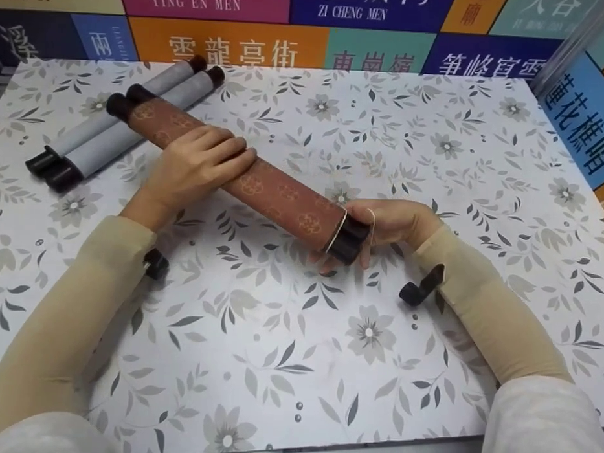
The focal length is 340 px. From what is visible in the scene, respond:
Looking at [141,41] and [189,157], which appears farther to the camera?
[141,41]

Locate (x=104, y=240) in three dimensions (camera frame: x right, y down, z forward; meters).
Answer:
(-0.220, 0.016, 0.370)

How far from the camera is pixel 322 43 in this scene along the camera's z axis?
0.714 metres

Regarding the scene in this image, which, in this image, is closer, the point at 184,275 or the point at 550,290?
the point at 184,275

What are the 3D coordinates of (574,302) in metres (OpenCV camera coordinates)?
(0.414, 0.116, 0.538)

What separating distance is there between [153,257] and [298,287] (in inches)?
7.88

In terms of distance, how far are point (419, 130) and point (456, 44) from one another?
228 millimetres

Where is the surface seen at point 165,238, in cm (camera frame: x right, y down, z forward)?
(-20.4, 1.8, 50.2)

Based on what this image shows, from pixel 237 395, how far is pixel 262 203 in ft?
0.769

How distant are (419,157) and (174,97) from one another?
46.3 cm

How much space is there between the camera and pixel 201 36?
2.229 ft

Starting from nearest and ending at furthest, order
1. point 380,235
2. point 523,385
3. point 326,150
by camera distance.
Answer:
point 523,385 < point 380,235 < point 326,150

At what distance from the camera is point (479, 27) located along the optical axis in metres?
0.713

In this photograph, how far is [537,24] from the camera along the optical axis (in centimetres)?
71.7

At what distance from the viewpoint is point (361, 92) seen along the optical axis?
731 mm

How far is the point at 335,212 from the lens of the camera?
43.9 cm

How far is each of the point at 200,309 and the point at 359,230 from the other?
23.6cm

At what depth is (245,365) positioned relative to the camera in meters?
0.425

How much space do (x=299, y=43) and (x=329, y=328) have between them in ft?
1.875

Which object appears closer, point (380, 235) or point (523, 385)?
point (523, 385)

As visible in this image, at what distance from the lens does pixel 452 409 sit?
43.3 centimetres

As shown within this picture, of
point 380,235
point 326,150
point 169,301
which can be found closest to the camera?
point 169,301

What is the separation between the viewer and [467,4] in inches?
26.61
